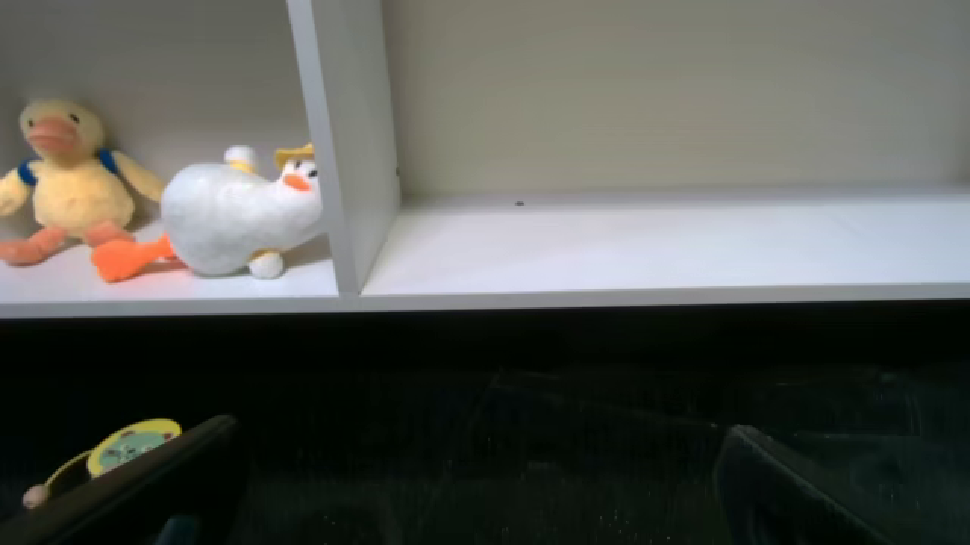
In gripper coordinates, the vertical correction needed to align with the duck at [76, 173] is 4cm down.
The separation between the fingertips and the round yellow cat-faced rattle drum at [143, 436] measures 32cm.
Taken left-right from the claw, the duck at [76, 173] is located 32cm left.
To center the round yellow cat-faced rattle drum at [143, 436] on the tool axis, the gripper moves 22cm left and 17cm down.
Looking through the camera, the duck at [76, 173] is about 38cm away.
